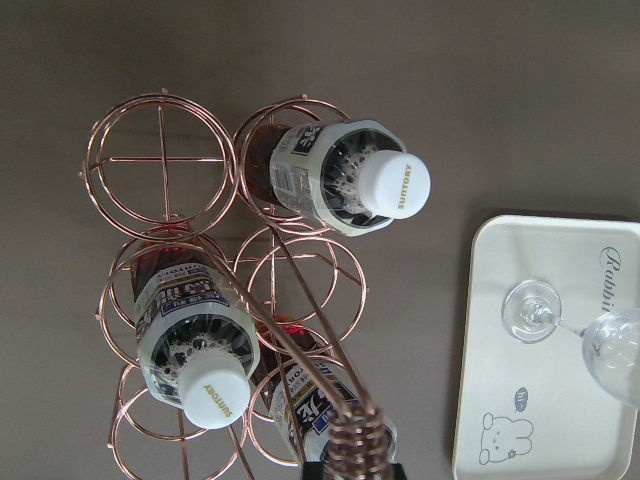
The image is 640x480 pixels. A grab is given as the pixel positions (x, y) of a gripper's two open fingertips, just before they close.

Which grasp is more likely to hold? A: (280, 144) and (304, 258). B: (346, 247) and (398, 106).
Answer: B

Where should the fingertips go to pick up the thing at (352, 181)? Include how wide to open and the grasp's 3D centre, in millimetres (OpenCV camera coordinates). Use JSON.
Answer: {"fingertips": [[340, 234], [398, 116]], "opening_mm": 71, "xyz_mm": [27, -37, 252]}

